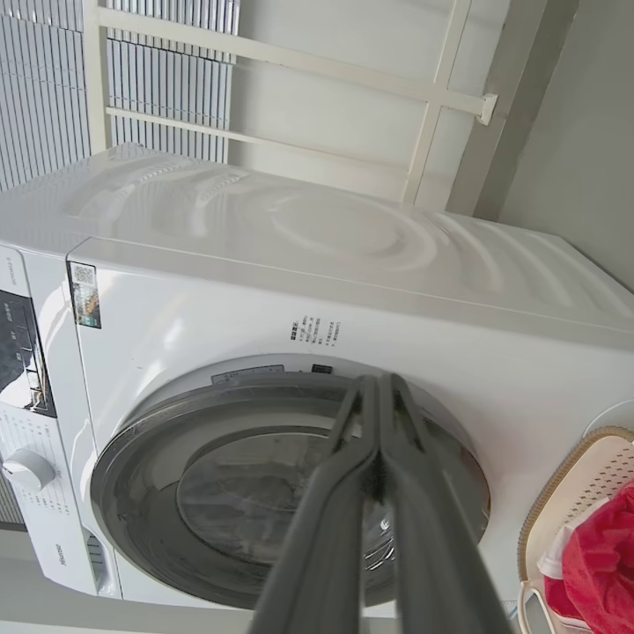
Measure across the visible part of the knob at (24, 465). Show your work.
Actual size ≈ 5.4 cm
Endpoints: (12, 453), (45, 486)
Size in pixels = sqrt((45 - 12)^2 + (486 - 453)^2) = 47 px
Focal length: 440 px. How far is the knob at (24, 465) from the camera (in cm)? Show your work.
Depth = focal length * actual size / size in pixels = 440 * 5.4 / 47 = 50.6 cm
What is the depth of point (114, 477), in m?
0.46
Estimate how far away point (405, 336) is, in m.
0.43
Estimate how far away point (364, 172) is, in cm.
114.2
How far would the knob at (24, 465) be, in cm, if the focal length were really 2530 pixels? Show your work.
Depth = focal length * actual size / size in pixels = 2530 * 5.4 / 47 = 290.7 cm
